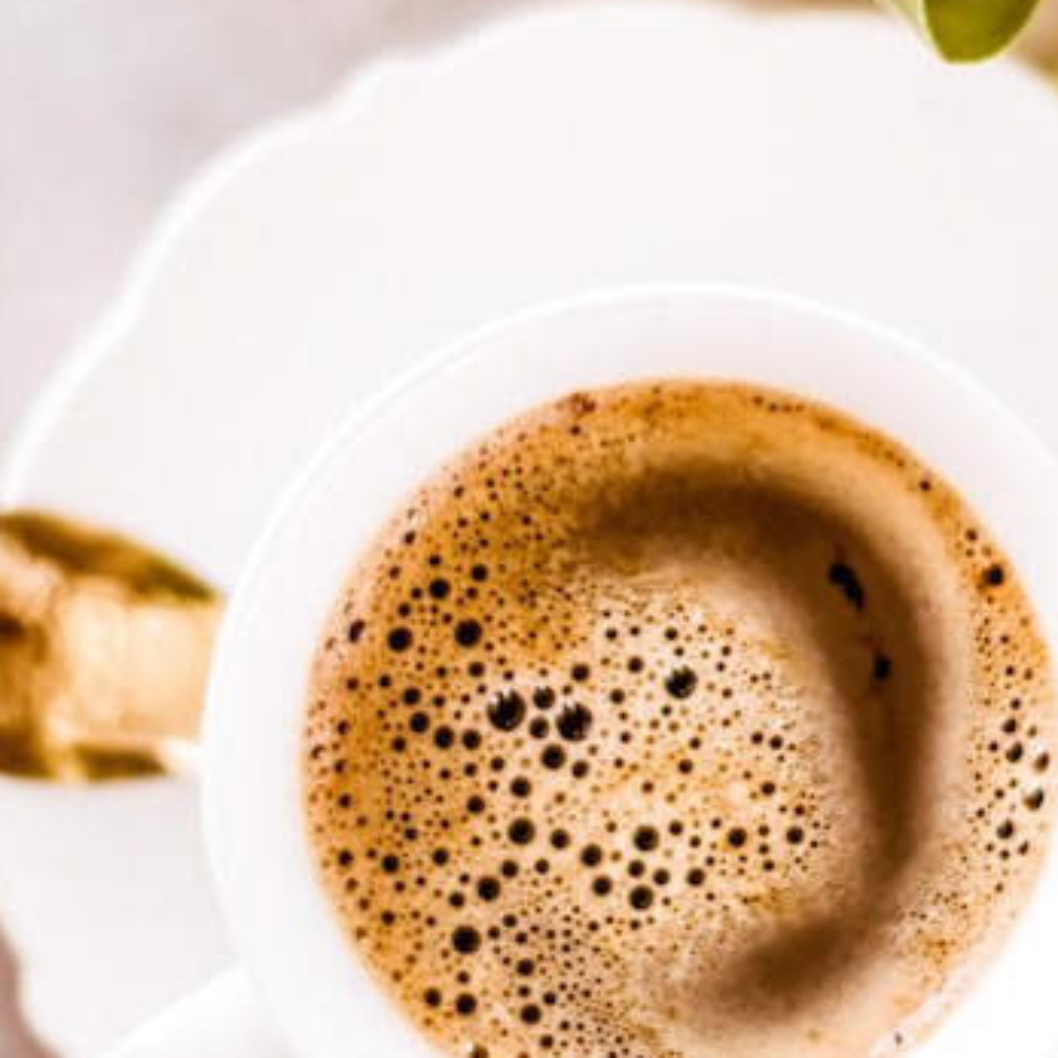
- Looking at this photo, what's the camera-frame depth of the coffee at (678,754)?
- 32.8 centimeters
